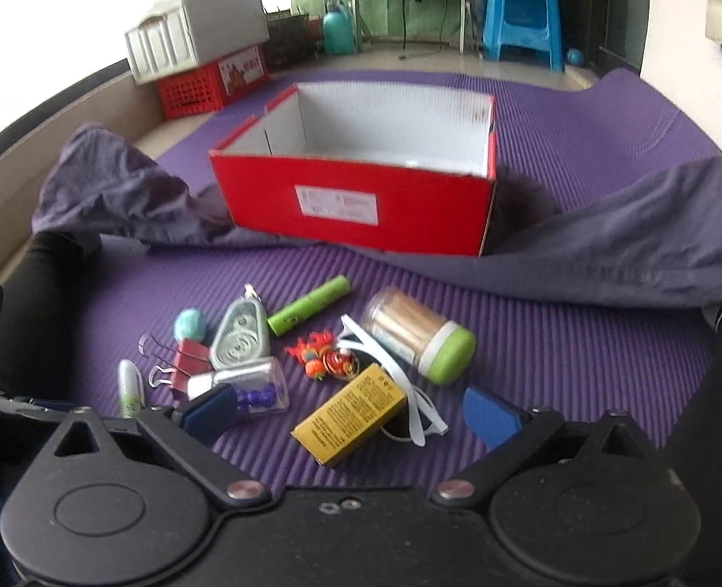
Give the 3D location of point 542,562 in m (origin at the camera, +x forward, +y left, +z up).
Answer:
(0.035, -0.026, -0.038)

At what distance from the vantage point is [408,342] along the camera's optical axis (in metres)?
0.250

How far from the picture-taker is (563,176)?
0.462 metres

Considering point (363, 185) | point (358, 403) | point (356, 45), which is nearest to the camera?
point (358, 403)

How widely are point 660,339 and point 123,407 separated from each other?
1.643 feet

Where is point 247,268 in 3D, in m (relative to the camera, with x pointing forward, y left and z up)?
(0.367, 0.121, 0.027)

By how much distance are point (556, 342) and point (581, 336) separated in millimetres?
29

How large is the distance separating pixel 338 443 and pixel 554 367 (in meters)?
0.184

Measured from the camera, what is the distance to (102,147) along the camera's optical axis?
0.376 m

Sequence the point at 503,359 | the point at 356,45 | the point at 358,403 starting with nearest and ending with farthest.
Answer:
the point at 358,403, the point at 503,359, the point at 356,45

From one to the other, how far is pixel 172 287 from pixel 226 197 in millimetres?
116

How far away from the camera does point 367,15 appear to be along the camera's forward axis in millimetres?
1440

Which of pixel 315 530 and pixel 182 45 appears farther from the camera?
pixel 182 45

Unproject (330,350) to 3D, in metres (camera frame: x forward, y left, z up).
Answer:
(0.274, 0.024, -0.044)

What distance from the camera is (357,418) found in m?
0.212

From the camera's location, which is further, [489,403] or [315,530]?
[489,403]

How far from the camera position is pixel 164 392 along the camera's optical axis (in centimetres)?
26.9

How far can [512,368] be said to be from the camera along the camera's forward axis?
0.263 meters

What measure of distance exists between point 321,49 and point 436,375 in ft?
5.423

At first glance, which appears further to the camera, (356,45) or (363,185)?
(356,45)

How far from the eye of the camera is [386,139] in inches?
18.66

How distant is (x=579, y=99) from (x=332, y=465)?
1.086 meters

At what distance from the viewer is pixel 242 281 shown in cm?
35.6
